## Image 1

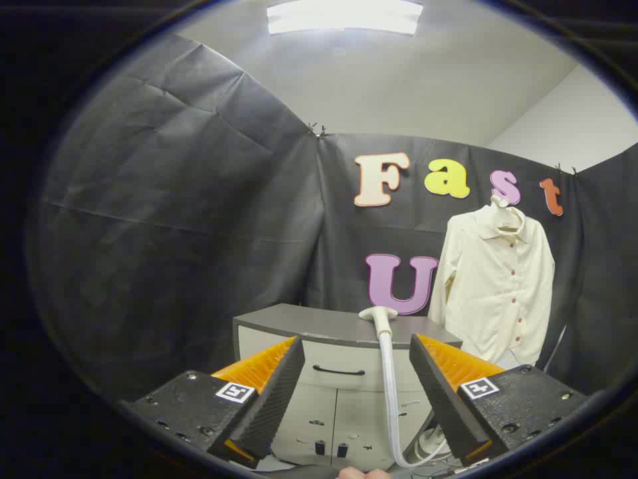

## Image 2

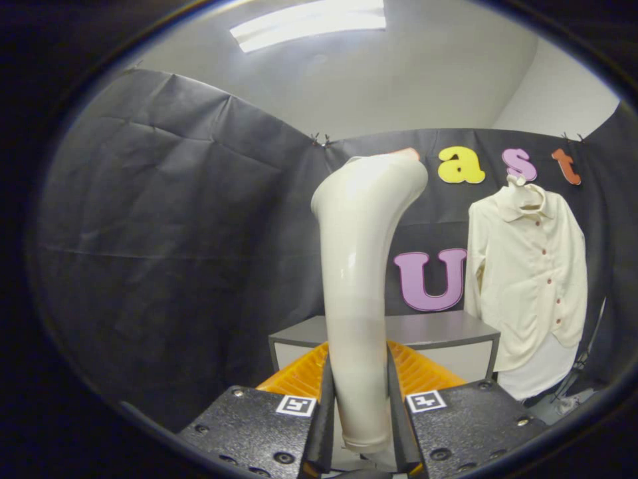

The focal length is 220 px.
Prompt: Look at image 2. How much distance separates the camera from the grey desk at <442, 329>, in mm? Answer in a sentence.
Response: I'd estimate 392mm.

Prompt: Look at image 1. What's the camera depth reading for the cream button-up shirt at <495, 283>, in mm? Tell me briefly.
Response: Estimated at 456mm.

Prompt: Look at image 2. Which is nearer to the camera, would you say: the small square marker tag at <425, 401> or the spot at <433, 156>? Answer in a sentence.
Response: The small square marker tag at <425, 401> is closest.

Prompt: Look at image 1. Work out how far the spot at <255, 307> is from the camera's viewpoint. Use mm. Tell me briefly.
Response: Approximately 663mm.

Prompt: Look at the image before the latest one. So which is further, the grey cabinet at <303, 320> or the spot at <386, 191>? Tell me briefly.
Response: Looks like the spot at <386, 191>.

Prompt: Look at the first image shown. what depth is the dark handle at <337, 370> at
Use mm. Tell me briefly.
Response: About 375mm.

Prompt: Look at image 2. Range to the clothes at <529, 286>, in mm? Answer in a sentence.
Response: I'd say 357mm.

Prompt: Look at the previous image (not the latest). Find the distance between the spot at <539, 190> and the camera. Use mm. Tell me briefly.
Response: 743mm, roughly.

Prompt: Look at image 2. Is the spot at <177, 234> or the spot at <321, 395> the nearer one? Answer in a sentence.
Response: It looks like the spot at <321, 395> is nearer.

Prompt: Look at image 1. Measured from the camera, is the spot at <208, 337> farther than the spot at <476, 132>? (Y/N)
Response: N

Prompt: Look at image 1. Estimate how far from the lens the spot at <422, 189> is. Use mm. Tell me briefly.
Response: 912mm or so.

